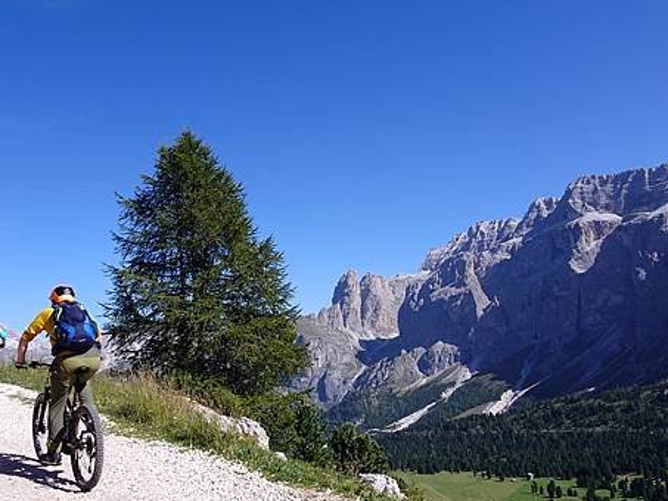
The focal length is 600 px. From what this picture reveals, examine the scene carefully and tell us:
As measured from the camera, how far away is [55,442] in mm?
8984

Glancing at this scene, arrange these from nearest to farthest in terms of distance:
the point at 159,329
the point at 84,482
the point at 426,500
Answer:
the point at 84,482, the point at 426,500, the point at 159,329

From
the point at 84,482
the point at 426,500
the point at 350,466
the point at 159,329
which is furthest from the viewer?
the point at 159,329

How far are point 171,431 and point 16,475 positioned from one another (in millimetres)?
4232

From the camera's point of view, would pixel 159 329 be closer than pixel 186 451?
No

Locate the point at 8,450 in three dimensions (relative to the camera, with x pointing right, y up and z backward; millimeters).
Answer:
(-5964, -3659, -10794)

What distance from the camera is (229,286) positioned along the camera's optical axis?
23458 mm

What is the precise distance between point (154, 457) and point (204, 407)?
5.59 meters

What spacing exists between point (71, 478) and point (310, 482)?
149 inches

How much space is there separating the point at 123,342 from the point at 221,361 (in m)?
4.10

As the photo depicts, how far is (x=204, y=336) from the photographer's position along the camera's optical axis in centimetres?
2249

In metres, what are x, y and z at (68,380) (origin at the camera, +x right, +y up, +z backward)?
(-3.95, -1.94, -8.83)

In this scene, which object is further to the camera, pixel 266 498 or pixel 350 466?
pixel 350 466

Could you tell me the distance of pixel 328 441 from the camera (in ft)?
152

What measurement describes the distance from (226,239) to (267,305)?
10.5 feet

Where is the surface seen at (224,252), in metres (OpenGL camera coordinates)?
(-4.45, -0.11, -24.52)

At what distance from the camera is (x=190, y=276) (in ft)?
79.6

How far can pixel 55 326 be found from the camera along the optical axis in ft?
28.5

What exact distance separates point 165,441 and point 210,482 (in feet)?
10.8

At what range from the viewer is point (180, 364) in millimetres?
22656

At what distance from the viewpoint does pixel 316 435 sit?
40951 millimetres

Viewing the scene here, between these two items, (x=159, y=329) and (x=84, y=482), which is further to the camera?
(x=159, y=329)

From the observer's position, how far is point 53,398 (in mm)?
8936
